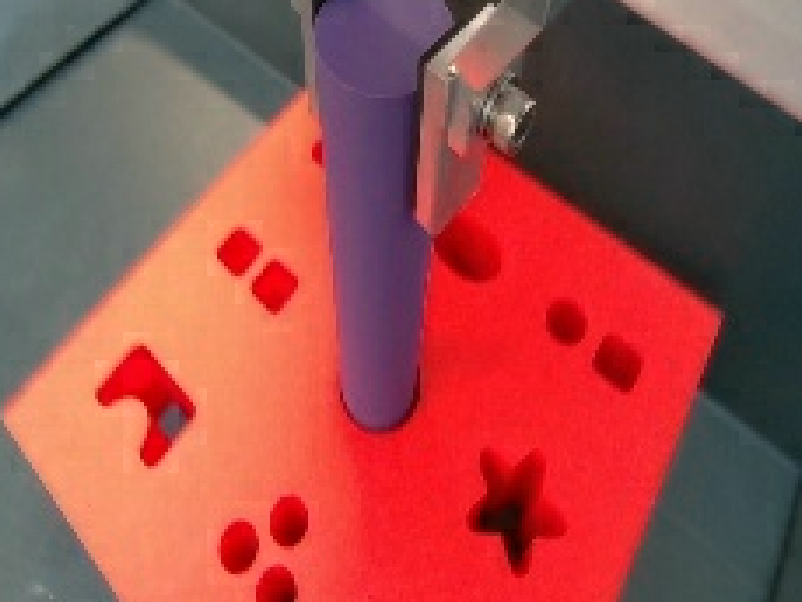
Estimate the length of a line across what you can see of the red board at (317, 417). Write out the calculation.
Actual span ≈ 24.7 cm
Edge pixels: (80, 329), (638, 538)
Span in the image = √((638 − 80)² + (538 − 329)²) = 596 px
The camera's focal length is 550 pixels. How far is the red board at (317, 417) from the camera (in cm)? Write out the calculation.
Depth = focal length × actual span / span in the image = 550 × 24.7 / 596 = 22.8 cm
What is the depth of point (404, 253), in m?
0.155
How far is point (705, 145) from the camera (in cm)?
23.0
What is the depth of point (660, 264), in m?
0.273
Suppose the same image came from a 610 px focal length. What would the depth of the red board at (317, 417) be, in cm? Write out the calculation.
Depth = focal length × actual span / span in the image = 610 × 24.7 / 596 = 25.3 cm
